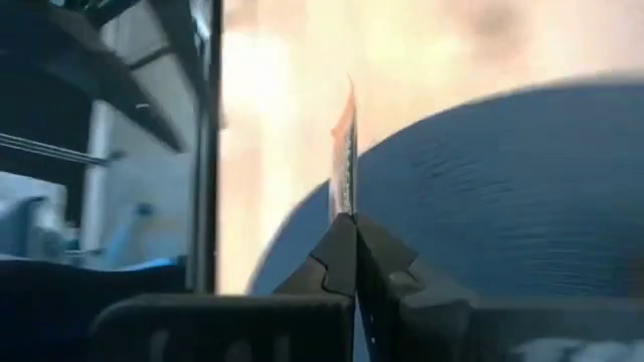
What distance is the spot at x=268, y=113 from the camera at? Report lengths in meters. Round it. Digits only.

0.27

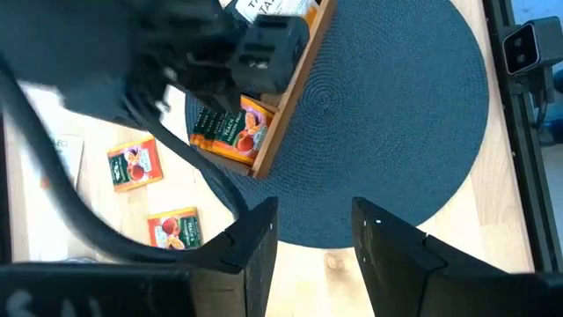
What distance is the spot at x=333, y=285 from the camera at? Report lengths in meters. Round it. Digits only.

0.36

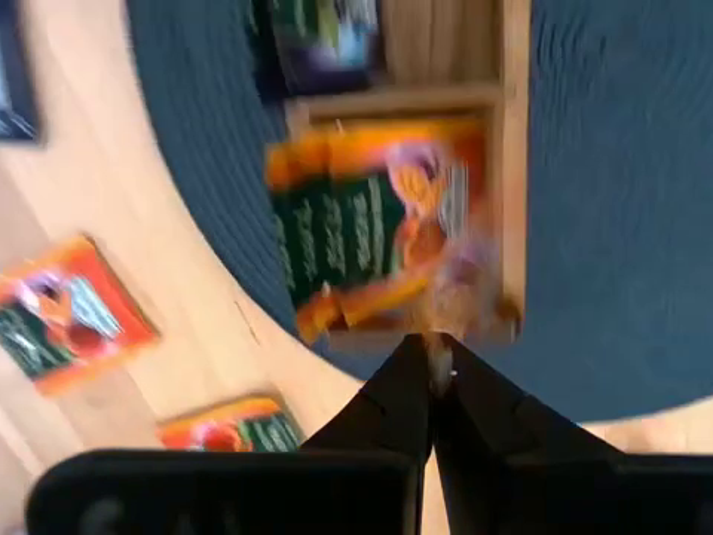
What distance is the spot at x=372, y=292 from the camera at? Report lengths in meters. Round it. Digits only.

0.17

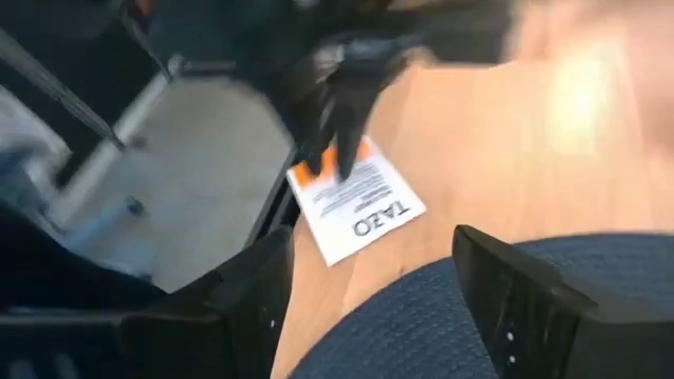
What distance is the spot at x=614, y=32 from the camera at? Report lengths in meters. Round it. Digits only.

0.25

